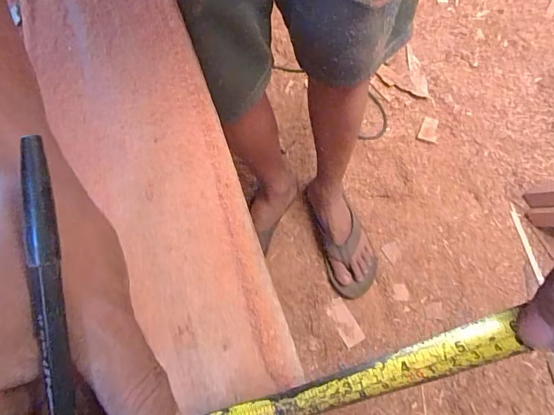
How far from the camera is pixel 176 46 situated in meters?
0.322

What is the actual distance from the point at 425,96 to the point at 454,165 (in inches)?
8.63

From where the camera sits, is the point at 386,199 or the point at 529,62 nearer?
the point at 386,199

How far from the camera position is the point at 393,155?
108.5cm

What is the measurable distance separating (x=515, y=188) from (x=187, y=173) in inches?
40.27

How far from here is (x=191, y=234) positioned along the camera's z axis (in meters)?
0.273

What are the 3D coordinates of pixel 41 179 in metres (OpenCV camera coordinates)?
(-0.073, -0.009, 0.132)

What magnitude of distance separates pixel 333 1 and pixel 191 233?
14.11 inches

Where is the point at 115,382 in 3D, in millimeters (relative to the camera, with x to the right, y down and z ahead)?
(-55, 59, 156)

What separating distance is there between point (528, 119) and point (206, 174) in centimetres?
118.5

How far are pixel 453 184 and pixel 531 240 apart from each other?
8.40 inches

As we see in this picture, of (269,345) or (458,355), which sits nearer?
(458,355)

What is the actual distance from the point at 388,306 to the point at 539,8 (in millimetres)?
1196

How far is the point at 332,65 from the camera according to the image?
1.944 ft

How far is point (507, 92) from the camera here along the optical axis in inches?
48.50

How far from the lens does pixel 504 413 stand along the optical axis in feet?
2.847

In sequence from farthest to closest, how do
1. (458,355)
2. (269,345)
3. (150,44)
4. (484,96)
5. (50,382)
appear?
(484,96) → (150,44) → (269,345) → (458,355) → (50,382)

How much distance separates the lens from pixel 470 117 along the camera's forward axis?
45.09 inches

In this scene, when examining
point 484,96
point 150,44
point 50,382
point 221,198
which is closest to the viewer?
point 50,382

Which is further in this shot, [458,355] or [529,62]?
[529,62]

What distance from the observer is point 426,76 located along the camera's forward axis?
3.937ft

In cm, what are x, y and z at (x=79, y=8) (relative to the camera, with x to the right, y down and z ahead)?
(-16.2, -16.4, 33.3)

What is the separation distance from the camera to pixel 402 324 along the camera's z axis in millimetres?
973
